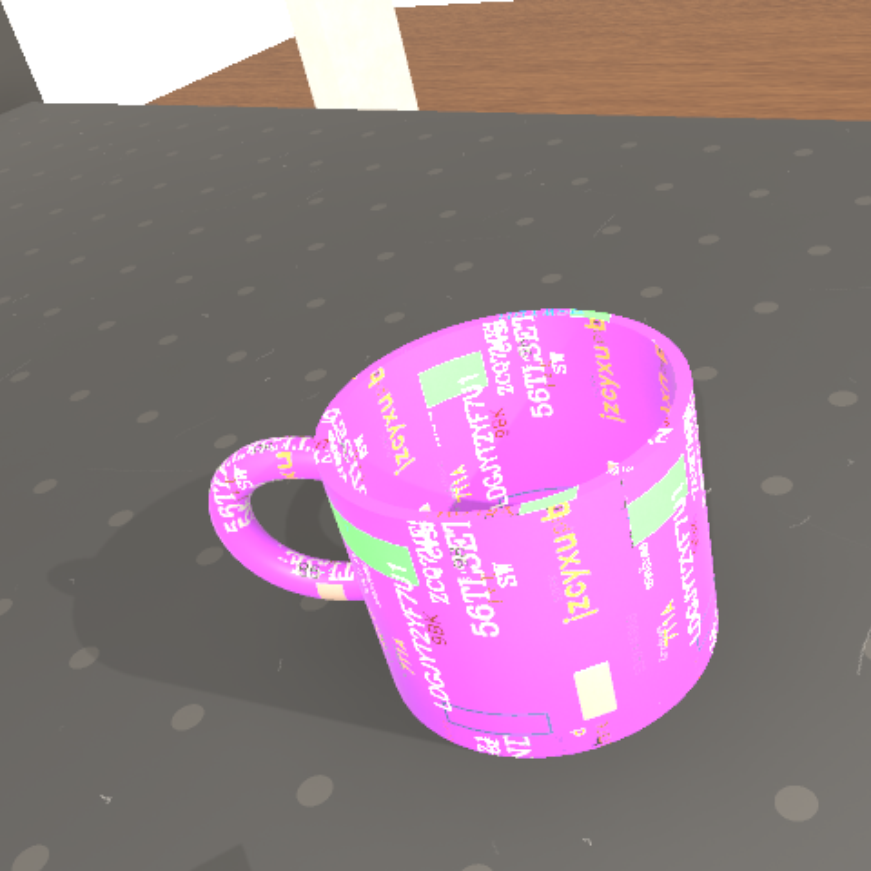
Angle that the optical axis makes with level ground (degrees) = 32 degrees
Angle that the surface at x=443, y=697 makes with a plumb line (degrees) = 0 degrees
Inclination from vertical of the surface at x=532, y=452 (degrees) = 0 degrees
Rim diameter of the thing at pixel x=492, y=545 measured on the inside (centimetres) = 7.5 centimeters
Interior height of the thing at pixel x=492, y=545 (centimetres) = 5.9 centimeters
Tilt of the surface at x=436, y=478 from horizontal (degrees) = 90 degrees
